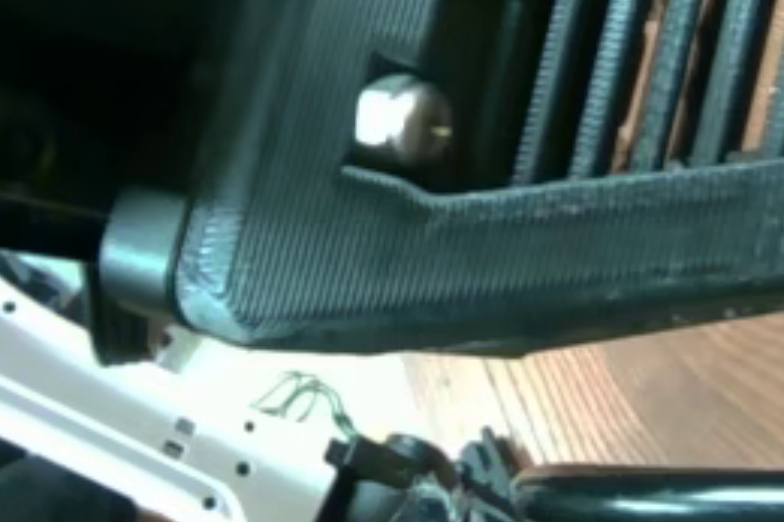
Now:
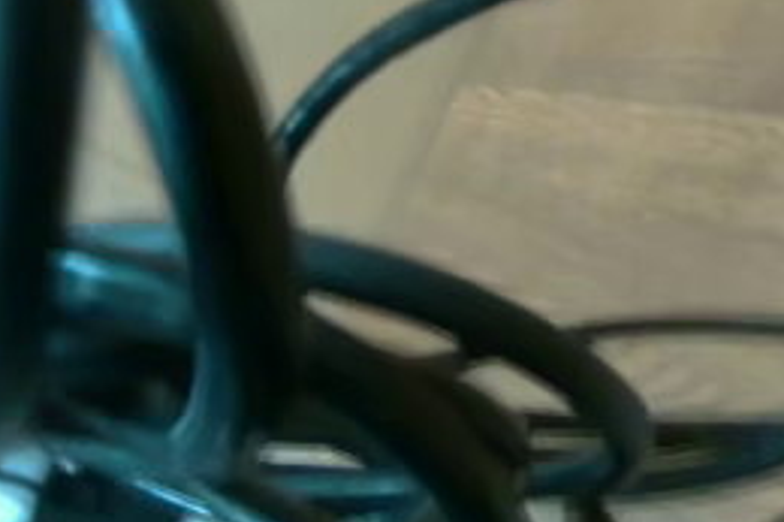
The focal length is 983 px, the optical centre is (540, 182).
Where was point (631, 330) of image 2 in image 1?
hidden
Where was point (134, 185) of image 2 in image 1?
out of view
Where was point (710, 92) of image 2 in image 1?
out of view
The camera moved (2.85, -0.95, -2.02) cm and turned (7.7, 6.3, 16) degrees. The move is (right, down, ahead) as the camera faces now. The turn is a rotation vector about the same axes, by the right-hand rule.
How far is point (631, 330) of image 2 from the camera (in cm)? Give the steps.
Same point in image 1: hidden, so can't triangulate
Depth by eye ≈ 59.5 cm
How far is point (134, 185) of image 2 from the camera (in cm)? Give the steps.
Same point in image 1: out of view, so can't triangulate
Depth by eye ≈ 91.0 cm
